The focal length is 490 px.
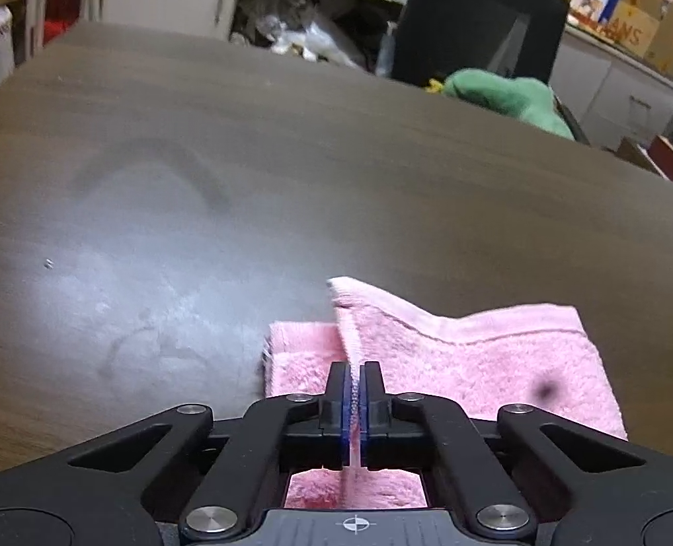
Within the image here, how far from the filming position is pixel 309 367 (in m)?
0.204

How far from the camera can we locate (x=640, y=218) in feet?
1.566

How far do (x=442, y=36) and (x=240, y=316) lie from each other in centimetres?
124.6

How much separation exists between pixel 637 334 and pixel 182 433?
1.122ft

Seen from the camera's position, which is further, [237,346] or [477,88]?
[477,88]

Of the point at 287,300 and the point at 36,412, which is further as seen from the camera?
the point at 287,300

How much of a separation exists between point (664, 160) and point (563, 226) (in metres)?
1.201

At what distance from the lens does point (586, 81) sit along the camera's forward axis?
152.5cm

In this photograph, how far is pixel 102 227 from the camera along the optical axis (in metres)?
0.249

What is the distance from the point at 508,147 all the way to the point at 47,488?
51.1cm

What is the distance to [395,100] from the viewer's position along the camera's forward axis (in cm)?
48.8

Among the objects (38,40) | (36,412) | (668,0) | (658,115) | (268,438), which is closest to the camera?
(268,438)

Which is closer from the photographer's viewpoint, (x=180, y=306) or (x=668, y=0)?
(x=180, y=306)

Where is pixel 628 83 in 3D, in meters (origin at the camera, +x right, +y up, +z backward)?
(1.092, 0.710, -1.517)

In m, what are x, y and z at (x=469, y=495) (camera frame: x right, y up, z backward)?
(0.019, -0.032, -0.063)

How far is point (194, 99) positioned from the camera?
37.7 centimetres

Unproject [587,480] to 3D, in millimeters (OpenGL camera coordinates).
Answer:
(37, -31, -62)

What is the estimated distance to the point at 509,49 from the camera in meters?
1.248

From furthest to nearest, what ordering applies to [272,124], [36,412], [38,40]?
[38,40] > [272,124] > [36,412]

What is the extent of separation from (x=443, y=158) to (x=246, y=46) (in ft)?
0.827

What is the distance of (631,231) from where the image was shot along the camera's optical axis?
0.443 metres

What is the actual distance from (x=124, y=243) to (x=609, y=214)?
17.71 inches

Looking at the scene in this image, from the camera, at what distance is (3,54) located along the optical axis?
3.877 feet
